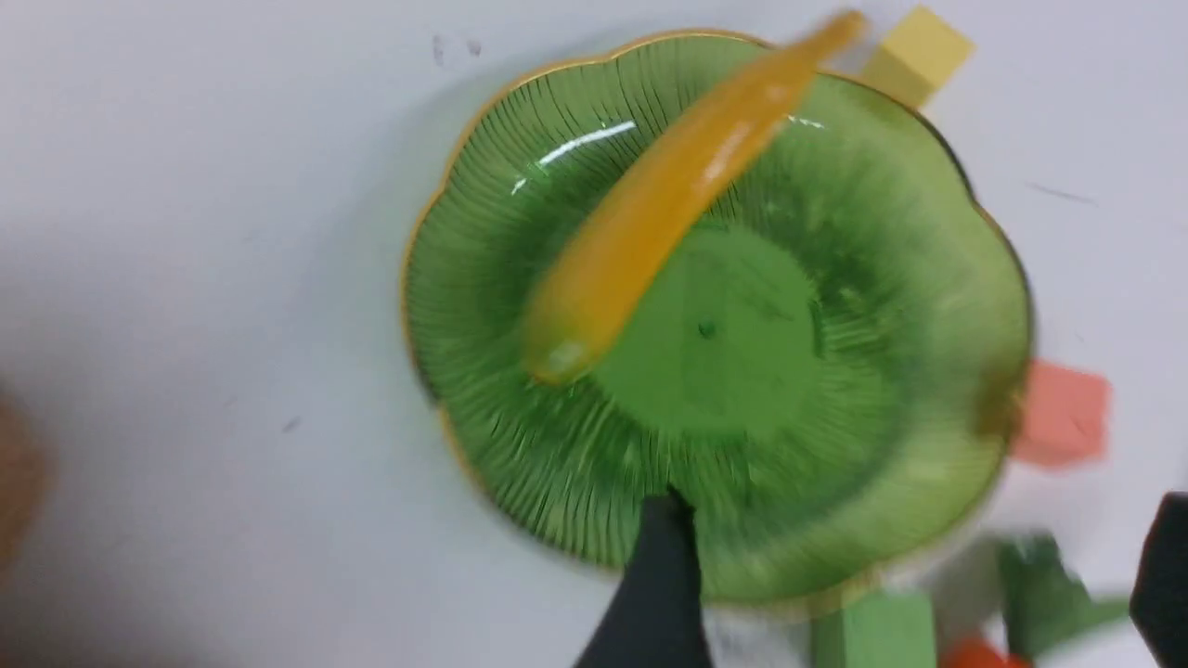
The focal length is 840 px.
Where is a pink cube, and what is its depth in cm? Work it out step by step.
Pixel: (1062, 437)
Opposite edges: (1054, 468), (1077, 371)
Size in the image = √((1077 − 1054)² + (468 − 371)²) = 100 px
Actual size ≈ 4.1 cm
Depth = focal length × actual size ÷ size in the image = 840 × 4.1 ÷ 100 = 34.4 cm
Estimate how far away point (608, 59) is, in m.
0.356
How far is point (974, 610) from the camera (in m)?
0.339
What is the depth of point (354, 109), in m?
0.376
